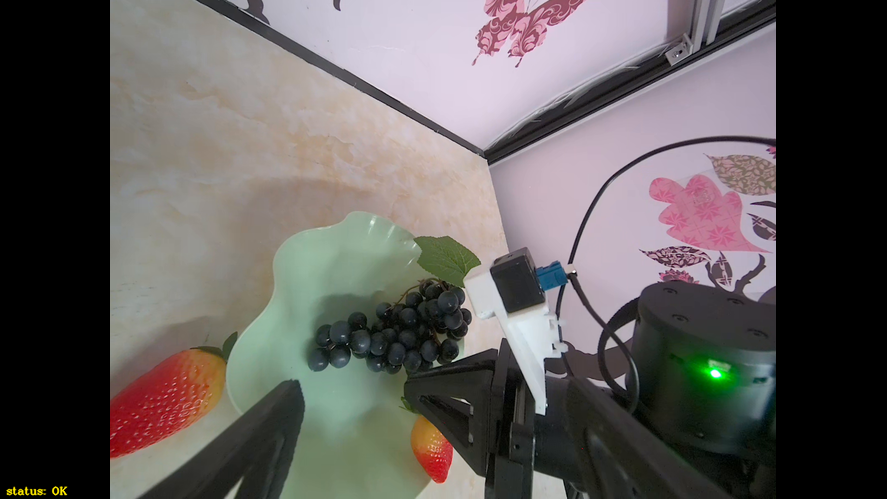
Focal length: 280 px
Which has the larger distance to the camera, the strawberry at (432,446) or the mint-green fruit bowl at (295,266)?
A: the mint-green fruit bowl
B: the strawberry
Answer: B: the strawberry
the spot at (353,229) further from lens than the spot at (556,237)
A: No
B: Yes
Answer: A: No
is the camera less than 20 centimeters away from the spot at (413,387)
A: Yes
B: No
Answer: B: No
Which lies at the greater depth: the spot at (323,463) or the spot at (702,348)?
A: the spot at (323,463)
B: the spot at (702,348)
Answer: A: the spot at (323,463)
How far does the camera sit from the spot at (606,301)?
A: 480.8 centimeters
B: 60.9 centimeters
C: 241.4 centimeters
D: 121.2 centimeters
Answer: B: 60.9 centimeters
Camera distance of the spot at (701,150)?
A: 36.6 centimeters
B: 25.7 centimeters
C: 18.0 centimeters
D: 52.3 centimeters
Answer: D: 52.3 centimeters
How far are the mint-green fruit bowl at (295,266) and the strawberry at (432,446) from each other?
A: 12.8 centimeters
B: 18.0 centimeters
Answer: B: 18.0 centimeters
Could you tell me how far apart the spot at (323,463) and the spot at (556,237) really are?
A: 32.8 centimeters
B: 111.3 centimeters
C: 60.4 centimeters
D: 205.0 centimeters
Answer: C: 60.4 centimeters
